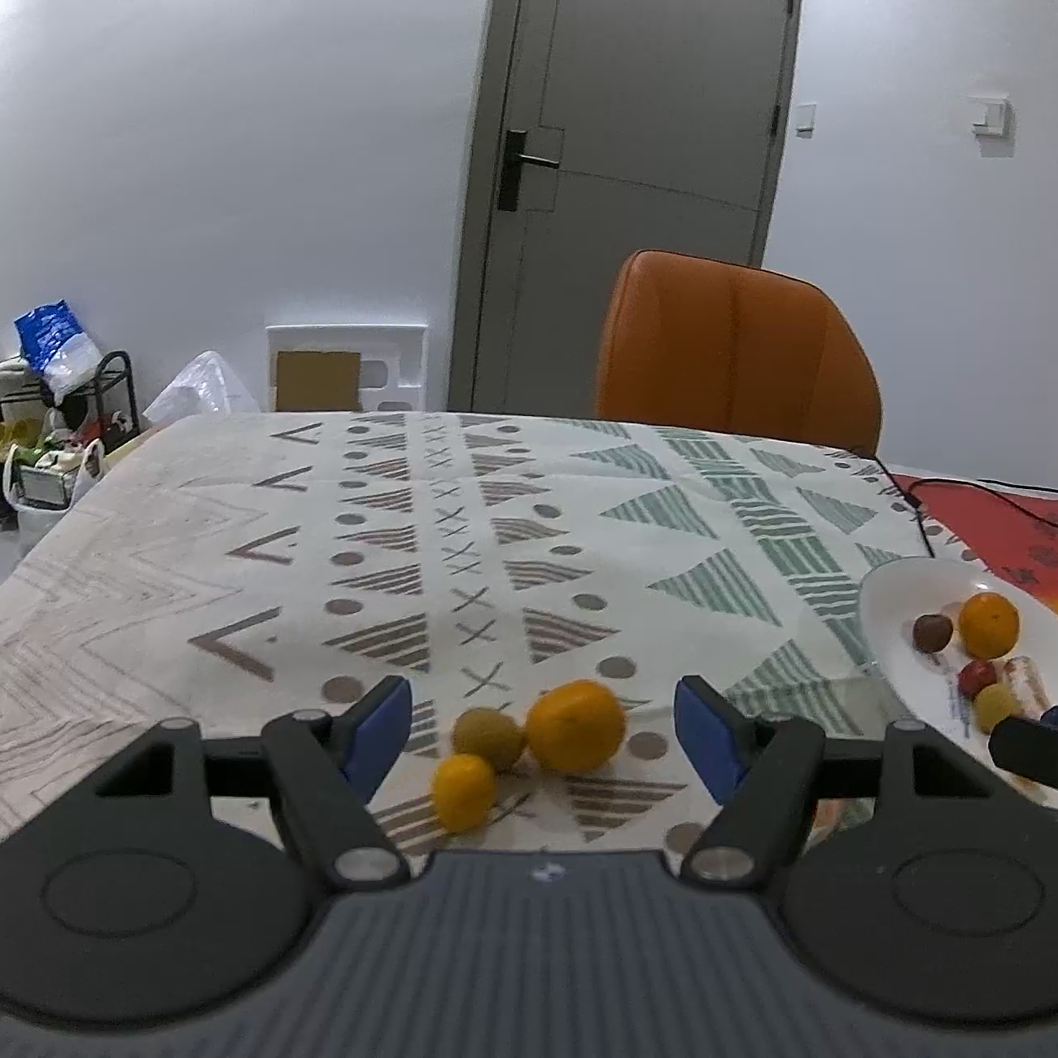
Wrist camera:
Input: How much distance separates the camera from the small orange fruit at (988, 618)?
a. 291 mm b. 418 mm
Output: a
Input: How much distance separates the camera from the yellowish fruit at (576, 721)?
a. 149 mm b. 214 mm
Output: b
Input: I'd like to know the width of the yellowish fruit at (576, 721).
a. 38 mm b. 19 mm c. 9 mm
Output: a
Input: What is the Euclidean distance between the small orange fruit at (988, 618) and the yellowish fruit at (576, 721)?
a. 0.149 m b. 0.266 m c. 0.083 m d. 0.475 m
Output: b
